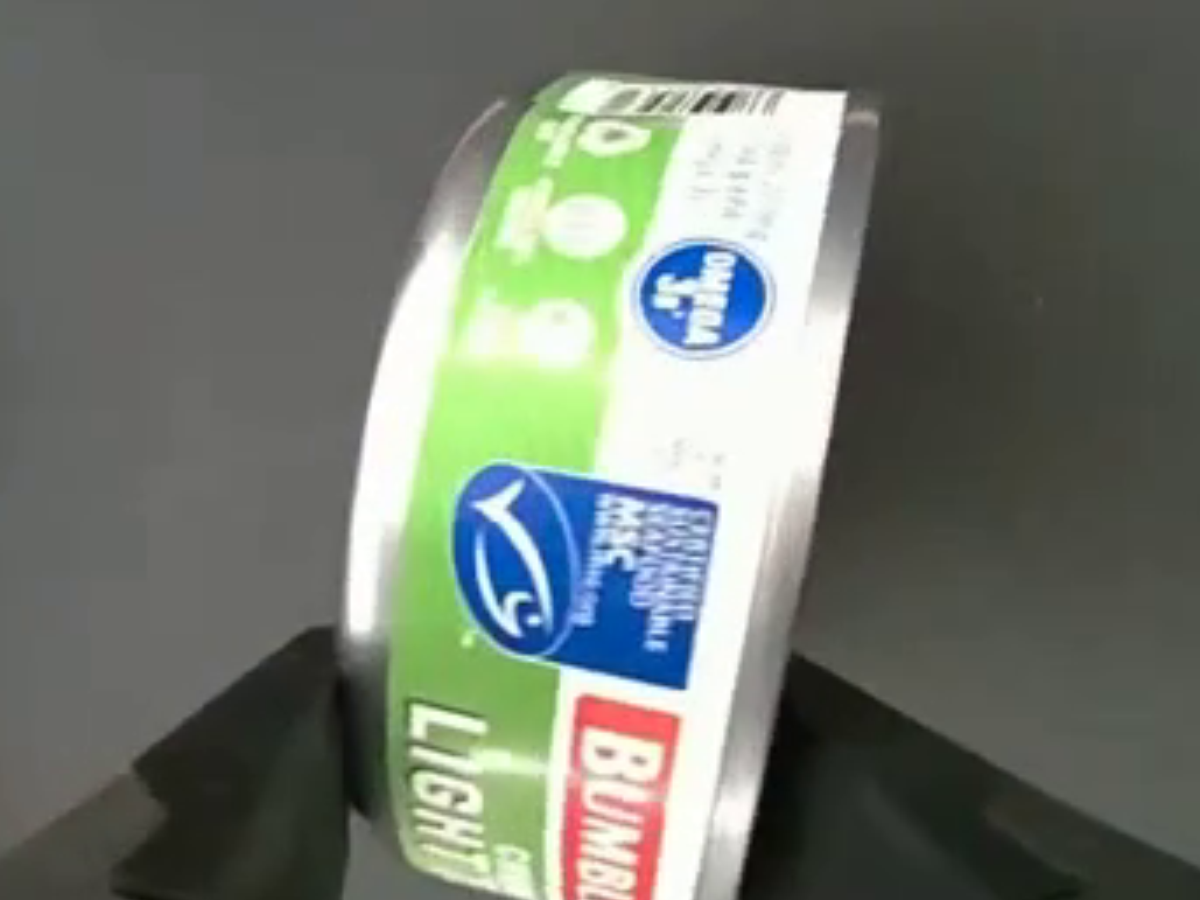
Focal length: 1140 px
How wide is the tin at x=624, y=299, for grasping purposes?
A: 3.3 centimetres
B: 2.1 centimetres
A
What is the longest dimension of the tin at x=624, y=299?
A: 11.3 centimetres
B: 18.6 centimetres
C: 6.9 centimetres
C
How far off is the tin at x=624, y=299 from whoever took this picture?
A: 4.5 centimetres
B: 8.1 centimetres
B
